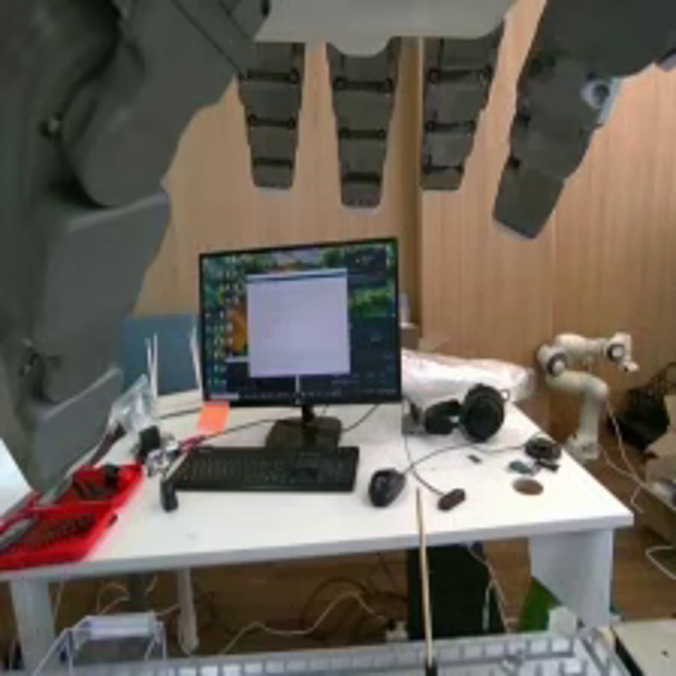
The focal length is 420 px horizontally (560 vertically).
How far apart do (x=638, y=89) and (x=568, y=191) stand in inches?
26.11

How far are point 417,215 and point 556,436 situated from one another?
1.500 metres

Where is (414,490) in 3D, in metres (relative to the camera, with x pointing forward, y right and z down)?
(0.880, 0.155, 0.247)

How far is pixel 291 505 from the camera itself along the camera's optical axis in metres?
0.862

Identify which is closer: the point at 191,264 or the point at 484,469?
the point at 484,469

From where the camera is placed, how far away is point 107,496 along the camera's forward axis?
91.0 cm

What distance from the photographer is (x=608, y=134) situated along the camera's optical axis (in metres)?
2.669

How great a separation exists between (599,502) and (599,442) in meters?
2.336

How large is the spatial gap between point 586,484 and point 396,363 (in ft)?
1.516

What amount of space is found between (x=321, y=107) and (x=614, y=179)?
1.952 meters

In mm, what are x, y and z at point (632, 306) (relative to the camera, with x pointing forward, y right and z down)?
(2792, 1974, -155)

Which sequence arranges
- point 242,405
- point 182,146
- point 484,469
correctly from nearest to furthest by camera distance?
point 484,469 → point 242,405 → point 182,146

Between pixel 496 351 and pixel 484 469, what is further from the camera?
pixel 496 351

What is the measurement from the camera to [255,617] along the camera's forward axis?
1656mm

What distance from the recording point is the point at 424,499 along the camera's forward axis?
2.777 feet

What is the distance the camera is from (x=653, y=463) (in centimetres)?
205.4

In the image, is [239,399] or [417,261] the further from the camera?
[417,261]

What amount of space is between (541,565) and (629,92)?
2804 millimetres

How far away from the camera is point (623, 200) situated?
8.912 feet

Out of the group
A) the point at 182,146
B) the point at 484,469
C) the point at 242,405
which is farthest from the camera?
the point at 182,146

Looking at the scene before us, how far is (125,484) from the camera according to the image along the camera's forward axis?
93.3 cm

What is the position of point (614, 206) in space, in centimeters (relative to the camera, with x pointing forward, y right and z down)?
(271.6, 180.0, -64.8)

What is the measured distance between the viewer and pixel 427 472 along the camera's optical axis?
3.082 ft
